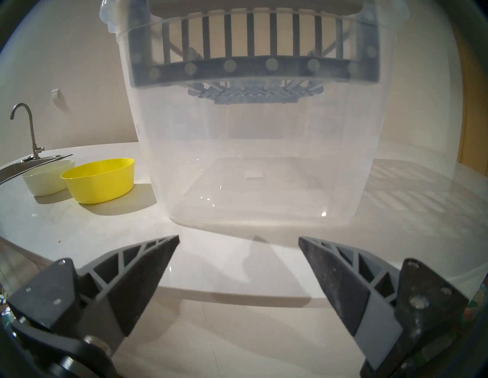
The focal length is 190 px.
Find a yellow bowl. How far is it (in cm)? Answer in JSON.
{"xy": [100, 181], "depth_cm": 24.0}
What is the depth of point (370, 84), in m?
0.134
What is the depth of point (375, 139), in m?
0.154
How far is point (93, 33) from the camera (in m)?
0.902
